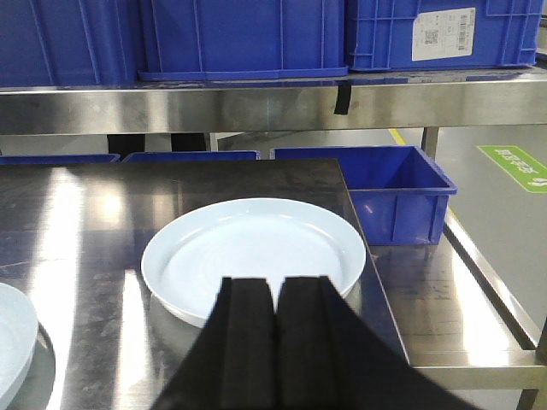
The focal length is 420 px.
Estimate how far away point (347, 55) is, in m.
0.709
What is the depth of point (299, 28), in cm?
66.9
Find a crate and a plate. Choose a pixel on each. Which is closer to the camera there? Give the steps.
Crate: at (405, 211), depth: about 102.3 cm
Plate: at (274, 239), depth: about 40.4 cm
Compare the depths: 40.4 < 102.3
Closer to the camera: plate
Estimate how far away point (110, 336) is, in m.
0.306
